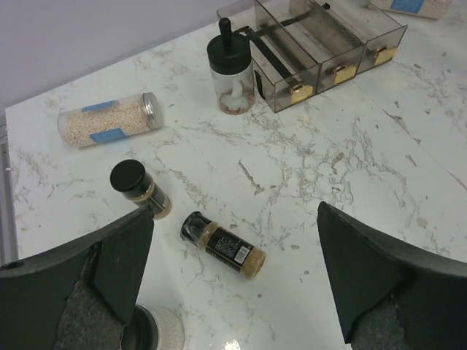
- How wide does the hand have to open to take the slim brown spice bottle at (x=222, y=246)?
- 3.5 cm
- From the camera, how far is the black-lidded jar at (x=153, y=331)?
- 25.4 cm
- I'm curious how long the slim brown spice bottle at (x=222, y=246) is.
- 10.7 cm
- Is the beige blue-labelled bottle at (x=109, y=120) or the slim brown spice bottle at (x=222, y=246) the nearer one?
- the slim brown spice bottle
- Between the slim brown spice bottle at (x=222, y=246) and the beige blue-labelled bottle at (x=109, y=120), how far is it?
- 26.8 cm
